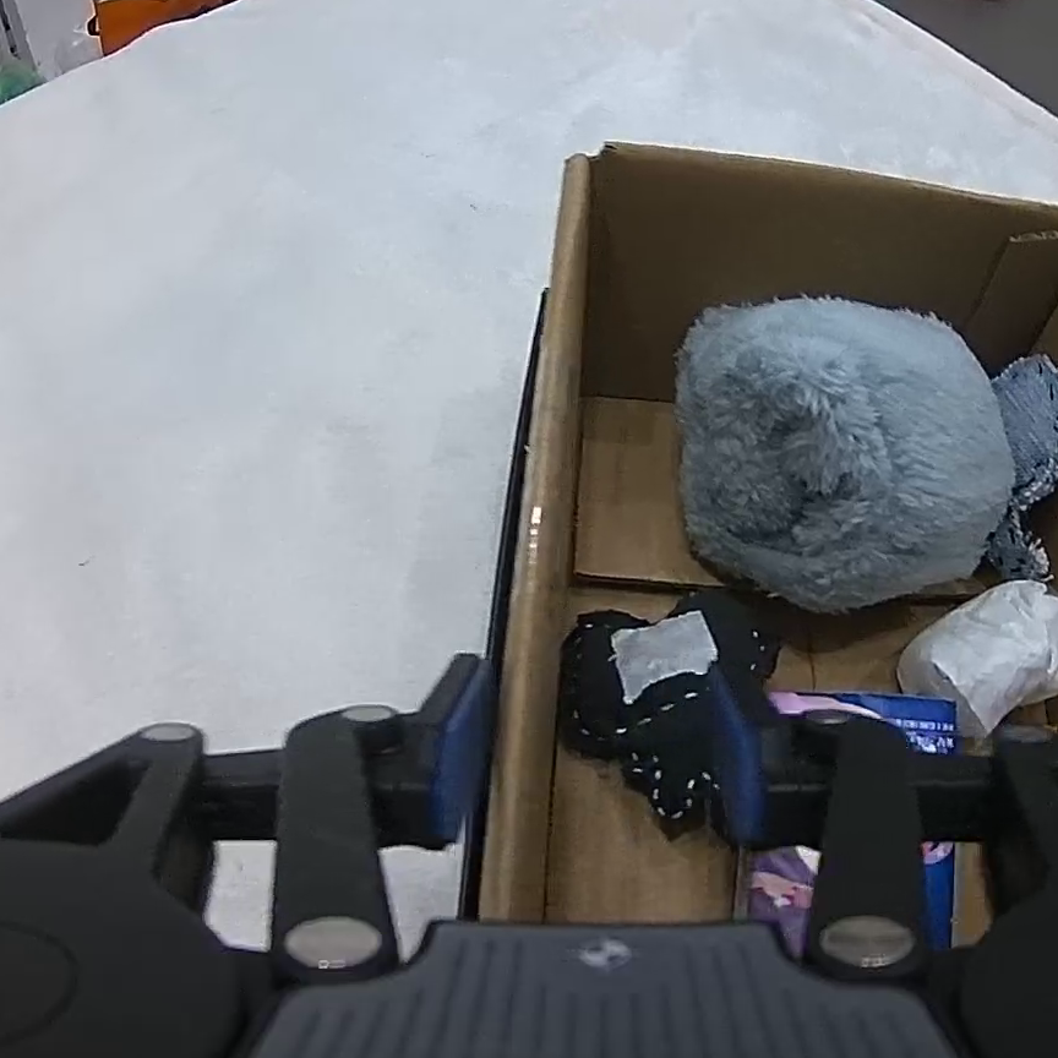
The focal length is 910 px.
A person stands in front of the camera, facing it. Which of their hands, left or right, is farther from the fluffy blue plush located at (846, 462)?
A. right
B. left
Answer:
A.
Relative to the fluffy blue plush, is steering to the right a move away from or toward it?
A. toward
B. away from
Answer:
A.
